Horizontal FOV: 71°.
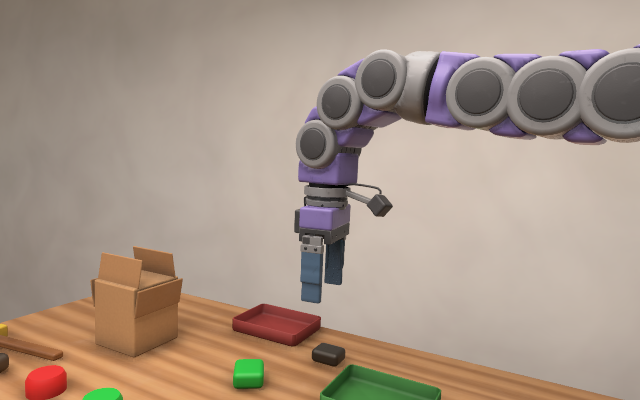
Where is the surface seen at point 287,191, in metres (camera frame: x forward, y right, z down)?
(1.505, -0.109, -0.028)

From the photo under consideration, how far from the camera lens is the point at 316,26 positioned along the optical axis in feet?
4.625

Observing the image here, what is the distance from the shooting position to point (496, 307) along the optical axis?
1.226 metres

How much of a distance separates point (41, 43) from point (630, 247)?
7.824 ft

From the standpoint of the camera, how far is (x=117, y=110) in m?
1.853

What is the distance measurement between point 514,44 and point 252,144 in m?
0.861

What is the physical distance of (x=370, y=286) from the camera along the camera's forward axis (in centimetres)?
139.3

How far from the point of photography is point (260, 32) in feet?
4.942

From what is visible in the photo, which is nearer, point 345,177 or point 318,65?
point 345,177

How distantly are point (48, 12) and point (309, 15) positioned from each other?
4.416 ft

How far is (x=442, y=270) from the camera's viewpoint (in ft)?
4.219

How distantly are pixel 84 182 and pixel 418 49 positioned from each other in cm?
154.0

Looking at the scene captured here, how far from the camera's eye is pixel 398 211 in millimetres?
1333

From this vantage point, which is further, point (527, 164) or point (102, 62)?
point (102, 62)

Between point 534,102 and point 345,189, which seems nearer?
point 534,102

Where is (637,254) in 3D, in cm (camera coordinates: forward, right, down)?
(106.9, 75.5, 13.0)

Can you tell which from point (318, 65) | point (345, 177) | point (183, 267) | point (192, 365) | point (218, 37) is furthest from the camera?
point (183, 267)

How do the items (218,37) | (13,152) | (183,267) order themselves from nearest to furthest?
(218,37), (183,267), (13,152)

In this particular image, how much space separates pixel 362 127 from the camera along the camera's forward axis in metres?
0.634

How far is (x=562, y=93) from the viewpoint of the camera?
44.3 centimetres

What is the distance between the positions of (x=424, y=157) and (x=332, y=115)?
733 millimetres

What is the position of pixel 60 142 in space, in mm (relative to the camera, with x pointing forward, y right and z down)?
(2041, -1179, -261)

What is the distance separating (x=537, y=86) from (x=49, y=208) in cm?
224.0
